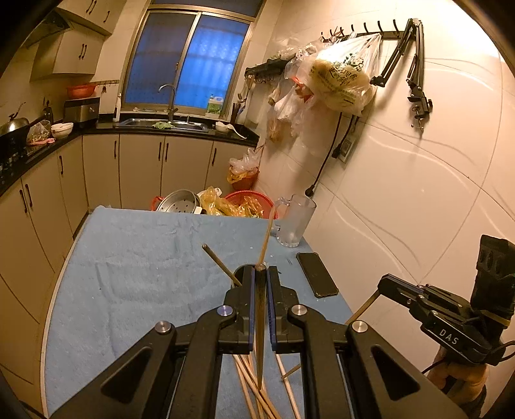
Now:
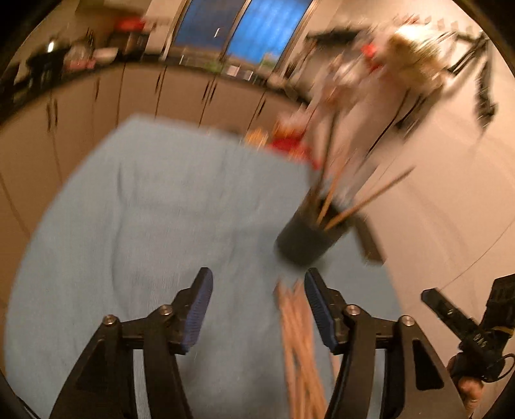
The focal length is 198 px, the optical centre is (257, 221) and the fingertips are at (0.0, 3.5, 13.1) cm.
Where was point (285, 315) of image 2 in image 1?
[237, 360]
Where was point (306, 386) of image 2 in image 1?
[265, 410]
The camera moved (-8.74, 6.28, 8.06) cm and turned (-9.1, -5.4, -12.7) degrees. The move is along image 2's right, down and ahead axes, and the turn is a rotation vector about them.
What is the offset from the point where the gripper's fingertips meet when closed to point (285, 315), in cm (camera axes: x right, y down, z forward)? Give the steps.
In image 1: (237, 360)
Lens distortion: too large to triangulate
Estimated depth ≈ 23.2 cm
Right of the camera ≈ 3.5 cm
Down from the camera ≈ 12.1 cm
Offset = (right, down, depth) - fingertips = (3.5, 12.1, 23.2) - (0.0, 3.5, 13.1) = (3.5, 8.6, 10.1) cm
If I closed now, would that point be between the fingertips? no
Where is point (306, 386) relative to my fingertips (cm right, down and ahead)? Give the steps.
In image 1: (265, 410)
Lens distortion: too large to triangulate
Estimated depth ≈ 17.1 cm
Right of the camera ≈ 6.0 cm
Down from the camera ≈ 20.0 cm
Offset = (right, down, depth) - fingertips = (6.0, 20.0, 17.1) - (0.0, 3.5, 13.1) = (6.0, 16.5, 4.0) cm
If I closed now, would that point be between the fingertips? no
